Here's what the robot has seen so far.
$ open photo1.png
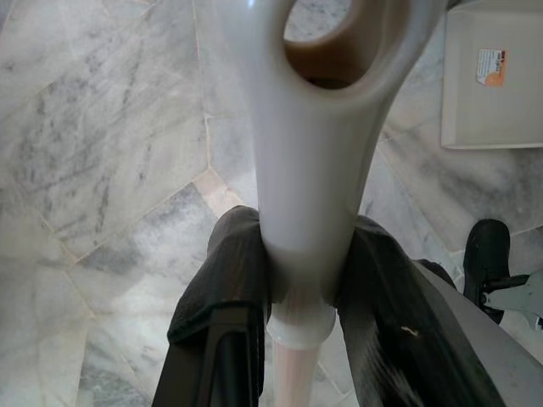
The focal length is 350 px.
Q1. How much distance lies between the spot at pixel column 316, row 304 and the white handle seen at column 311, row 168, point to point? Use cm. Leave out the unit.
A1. 4.3

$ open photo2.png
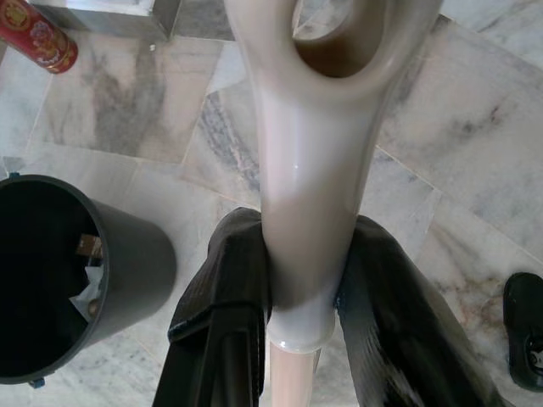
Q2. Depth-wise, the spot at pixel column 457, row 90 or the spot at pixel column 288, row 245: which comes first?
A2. spot at pixel column 288, row 245

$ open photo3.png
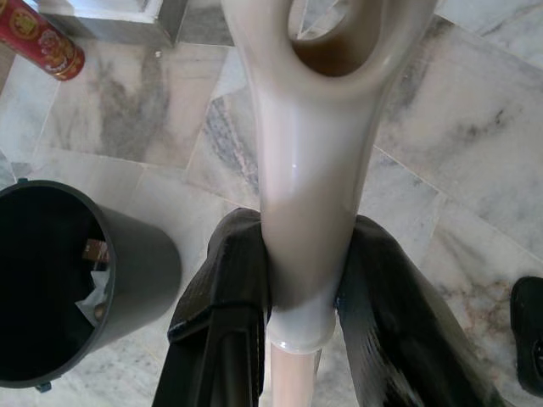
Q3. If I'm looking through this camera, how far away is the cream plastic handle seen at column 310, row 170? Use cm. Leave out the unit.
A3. 6.3

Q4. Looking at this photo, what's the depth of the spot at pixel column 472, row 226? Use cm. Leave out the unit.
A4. 66.6

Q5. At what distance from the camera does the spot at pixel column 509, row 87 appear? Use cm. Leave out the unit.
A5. 69.5

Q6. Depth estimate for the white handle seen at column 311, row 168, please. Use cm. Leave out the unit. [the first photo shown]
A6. 6.0

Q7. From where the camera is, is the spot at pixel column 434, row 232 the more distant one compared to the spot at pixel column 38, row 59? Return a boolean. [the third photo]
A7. false

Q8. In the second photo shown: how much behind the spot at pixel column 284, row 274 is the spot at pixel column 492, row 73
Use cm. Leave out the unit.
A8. 62.1

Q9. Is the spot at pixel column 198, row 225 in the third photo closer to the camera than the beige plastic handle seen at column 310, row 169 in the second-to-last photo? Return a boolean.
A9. false

